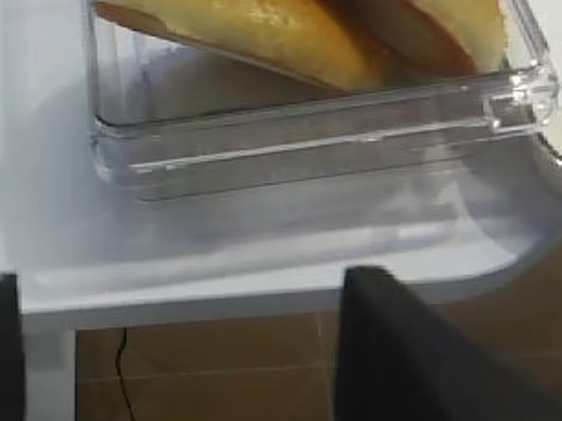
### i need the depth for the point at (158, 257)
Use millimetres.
287 millimetres.

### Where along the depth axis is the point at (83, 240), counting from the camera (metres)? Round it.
0.29 metres.

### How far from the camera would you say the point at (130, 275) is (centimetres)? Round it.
28 centimetres.

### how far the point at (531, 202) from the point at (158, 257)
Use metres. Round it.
0.12 metres.

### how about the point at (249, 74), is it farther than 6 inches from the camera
Yes.

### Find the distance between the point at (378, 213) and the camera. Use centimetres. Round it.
30 centimetres.

